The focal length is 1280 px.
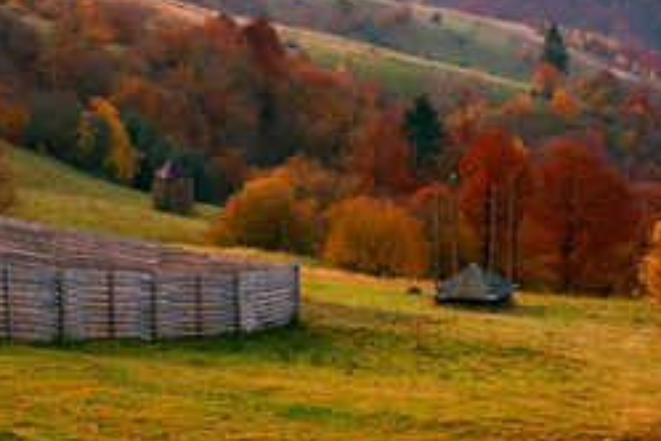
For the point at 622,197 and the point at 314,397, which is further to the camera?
the point at 622,197

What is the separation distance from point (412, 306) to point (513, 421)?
23392 millimetres

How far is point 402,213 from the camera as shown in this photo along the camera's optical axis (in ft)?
239

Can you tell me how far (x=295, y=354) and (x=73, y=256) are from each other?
775 centimetres

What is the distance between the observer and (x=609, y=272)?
73801mm

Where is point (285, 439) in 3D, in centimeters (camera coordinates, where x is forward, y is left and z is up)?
(2346, 79, -391)

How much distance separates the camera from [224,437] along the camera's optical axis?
23170 millimetres

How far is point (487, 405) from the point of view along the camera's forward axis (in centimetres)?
2935

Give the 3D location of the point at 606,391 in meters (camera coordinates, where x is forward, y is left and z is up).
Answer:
(34.06, -7.33, -4.53)

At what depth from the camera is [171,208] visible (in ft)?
264

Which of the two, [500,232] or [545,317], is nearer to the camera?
[545,317]

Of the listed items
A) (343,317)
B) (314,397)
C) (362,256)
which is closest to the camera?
(314,397)

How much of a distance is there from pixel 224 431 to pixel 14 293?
404 inches

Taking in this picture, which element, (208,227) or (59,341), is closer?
(59,341)

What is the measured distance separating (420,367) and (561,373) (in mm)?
4392

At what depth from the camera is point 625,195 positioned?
3035 inches

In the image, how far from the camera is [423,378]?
34.0 meters

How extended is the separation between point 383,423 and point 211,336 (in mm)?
11639

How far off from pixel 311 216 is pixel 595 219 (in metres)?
16.6

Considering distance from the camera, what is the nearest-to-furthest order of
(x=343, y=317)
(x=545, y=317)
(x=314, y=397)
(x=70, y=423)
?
(x=70, y=423), (x=314, y=397), (x=343, y=317), (x=545, y=317)

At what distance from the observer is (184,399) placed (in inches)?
1038

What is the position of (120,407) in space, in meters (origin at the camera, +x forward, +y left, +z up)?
(24.81, 3.93, -3.50)

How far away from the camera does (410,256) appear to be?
6864cm
